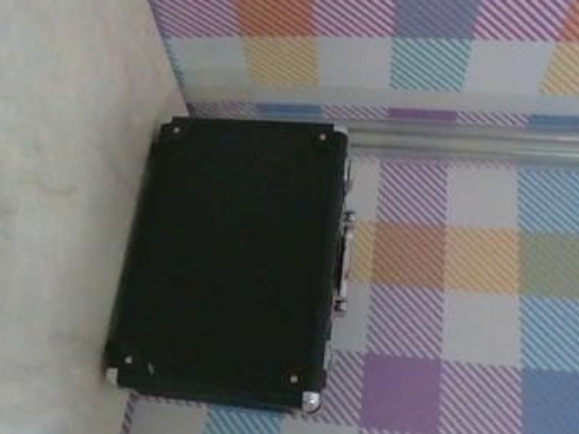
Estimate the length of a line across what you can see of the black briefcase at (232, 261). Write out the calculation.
Actual size ≈ 29.4 cm
Edge pixels: (216, 401), (248, 122)
Apparent size = sqrt((248 - 216)^2 + (401 - 122)^2) = 281 px
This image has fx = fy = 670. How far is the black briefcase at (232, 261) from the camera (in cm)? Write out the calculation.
Depth = focal length * actual size / apparent size = 670 * 29.4 / 281 = 70.1 cm
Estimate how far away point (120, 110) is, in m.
0.650
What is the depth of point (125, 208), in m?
0.678
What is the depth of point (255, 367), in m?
0.611
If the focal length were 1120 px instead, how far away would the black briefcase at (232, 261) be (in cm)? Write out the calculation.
Depth = focal length * actual size / apparent size = 1120 * 29.4 / 281 = 117.2 cm
